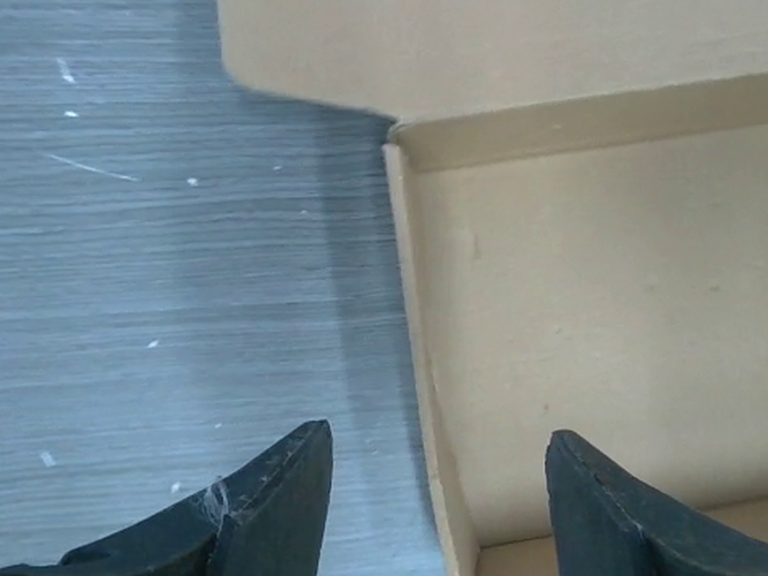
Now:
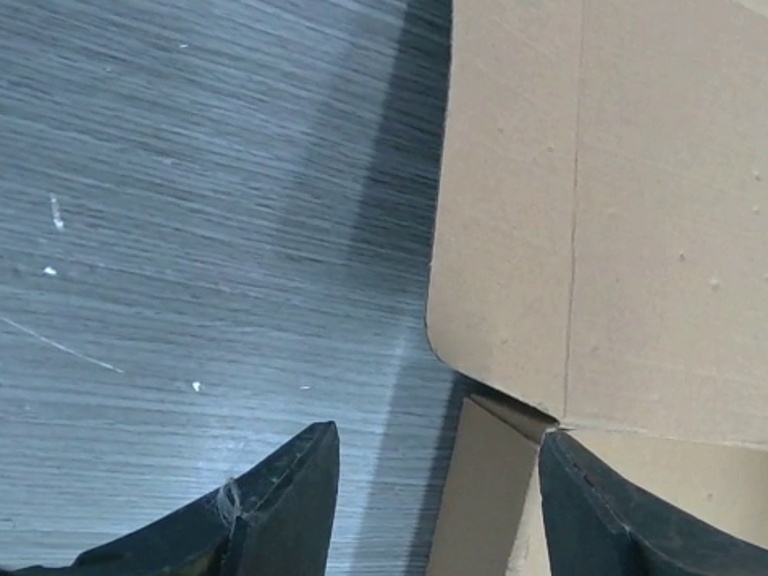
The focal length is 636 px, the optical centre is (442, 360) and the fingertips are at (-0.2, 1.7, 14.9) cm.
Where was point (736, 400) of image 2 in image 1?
[601, 52]
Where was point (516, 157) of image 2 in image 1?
out of view
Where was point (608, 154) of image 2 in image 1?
out of view
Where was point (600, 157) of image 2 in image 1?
out of view
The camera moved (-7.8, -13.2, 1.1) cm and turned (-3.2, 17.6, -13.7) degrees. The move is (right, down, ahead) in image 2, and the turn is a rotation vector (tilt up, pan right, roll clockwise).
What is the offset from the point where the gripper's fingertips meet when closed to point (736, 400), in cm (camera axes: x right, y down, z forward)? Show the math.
In image 1: (601, 52)
Lens distortion: small
With the camera's turn undone = (601, 52) rotated by (3.2, -17.6, 13.7) degrees = (477, 45)
Shift in y = 45 - 400 = -355 px
Pixels from centre = 45 - 360 = -315 px
Depth = (focal length * move down - pixels from centre * move ahead) / shift = (636 * (-13.2) - (-315) * 1.1) / (-355) = (-8395.2 - (-346.5)) / (-355) = -8048.7 / (-355) = 22.7 cm
Right of the camera = (x - centre x) * depth / focal length = (736 - 442) * 22.7 / 636 = 10.5 cm
Down from the camera = (y - centre y) * depth / focal length = (400 - 360) * 22.7 / 636 = 1.4 cm
From the fingertips = (right, down, depth) - fingertips = (10.5, 1.4, 22.7) - (-0.2, 1.7, 14.9) = (10.7, -0.3, 7.8) cm
Between the fingers? no
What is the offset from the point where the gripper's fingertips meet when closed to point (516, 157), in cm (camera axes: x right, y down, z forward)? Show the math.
In image 1: out of view, so can't triangulate
Estimated depth: about 19.1 cm
Right of the camera = (x - centre x) * depth / focal length = (516 - 442) * 19.1 / 636 = 2.2 cm
Down from the camera = (y - centre y) * depth / focal length = (157 - 360) * 19.1 / 636 = -6.1 cm
From the fingertips = (right, down, depth) - fingertips = (2.2, -6.1, 19.1) - (-0.2, 1.7, 14.9) = (2.4, -7.8, 4.2) cm
Between the fingers? no
